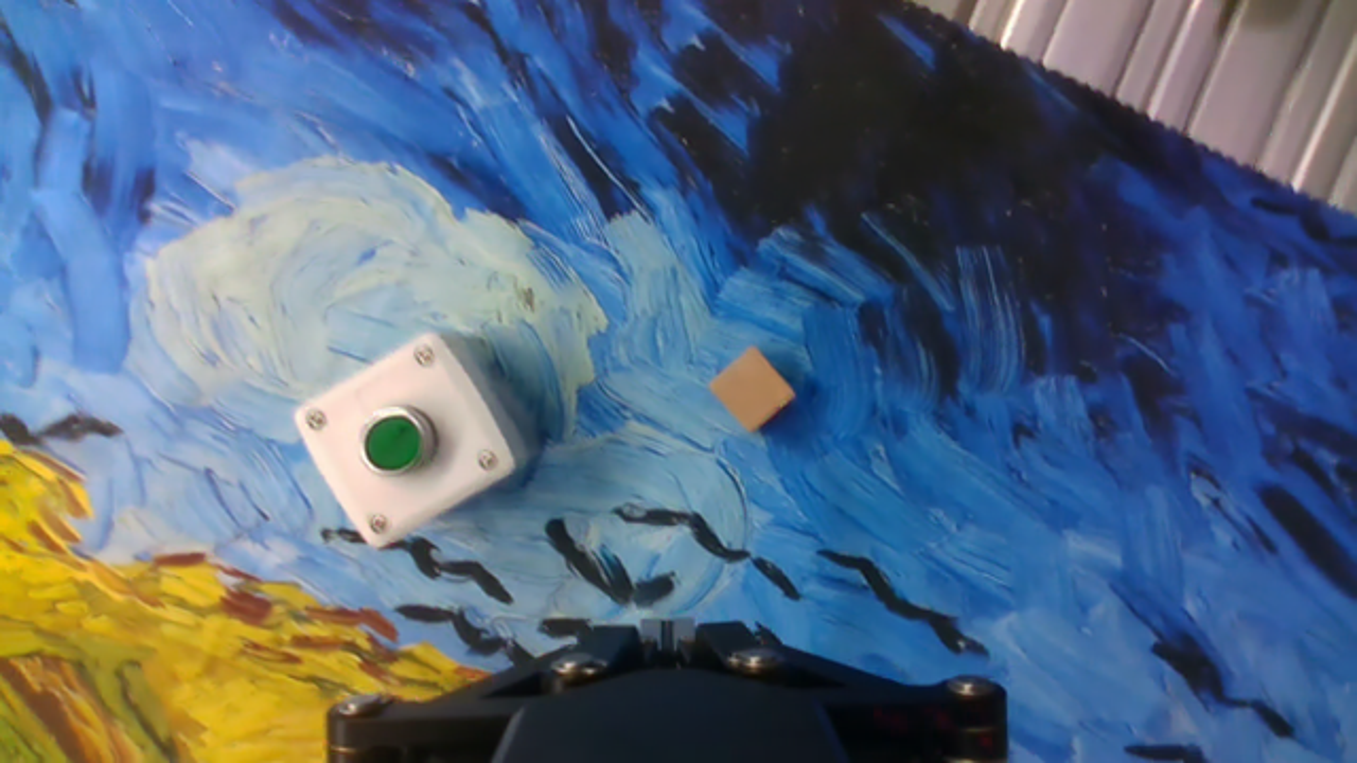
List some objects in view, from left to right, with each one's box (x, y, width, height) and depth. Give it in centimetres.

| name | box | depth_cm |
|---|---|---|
| white button box | [295, 333, 235, 214] | 39.3 |
| small wooden cube | [710, 348, 85, 84] | 44.7 |

